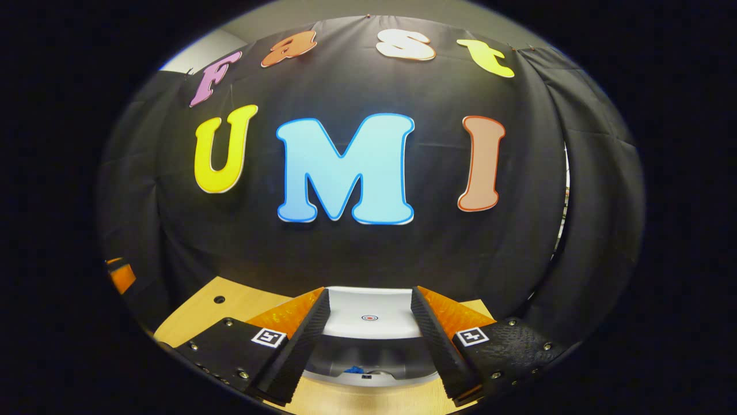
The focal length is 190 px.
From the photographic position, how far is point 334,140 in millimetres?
397

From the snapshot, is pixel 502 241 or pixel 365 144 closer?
pixel 365 144

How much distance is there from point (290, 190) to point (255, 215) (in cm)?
14.9

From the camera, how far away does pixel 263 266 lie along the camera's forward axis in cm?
49.9

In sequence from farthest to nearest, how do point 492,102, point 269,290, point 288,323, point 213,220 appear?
point 269,290, point 213,220, point 492,102, point 288,323

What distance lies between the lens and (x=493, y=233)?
46.0 cm

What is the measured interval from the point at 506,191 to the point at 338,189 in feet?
1.53

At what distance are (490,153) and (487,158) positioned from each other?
0.02m

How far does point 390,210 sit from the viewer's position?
0.42 metres

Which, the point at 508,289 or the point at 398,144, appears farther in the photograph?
the point at 508,289

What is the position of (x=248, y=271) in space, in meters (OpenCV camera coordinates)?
(-0.423, 0.231, 0.512)

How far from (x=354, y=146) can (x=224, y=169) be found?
389 millimetres

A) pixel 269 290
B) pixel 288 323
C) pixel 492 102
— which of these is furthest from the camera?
pixel 269 290

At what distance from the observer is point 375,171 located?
0.40 meters

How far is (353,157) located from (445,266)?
42.2 cm

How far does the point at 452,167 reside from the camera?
1.340 ft

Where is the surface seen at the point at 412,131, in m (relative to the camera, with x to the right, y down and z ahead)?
(0.102, -0.218, 0.389)

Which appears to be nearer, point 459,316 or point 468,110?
point 459,316

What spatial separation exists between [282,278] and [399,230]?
1.321ft

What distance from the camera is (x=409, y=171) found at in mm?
411

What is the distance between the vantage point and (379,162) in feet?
1.31

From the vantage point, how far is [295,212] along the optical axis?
1.432ft

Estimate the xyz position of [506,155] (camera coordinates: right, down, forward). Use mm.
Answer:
(392, -187, 393)
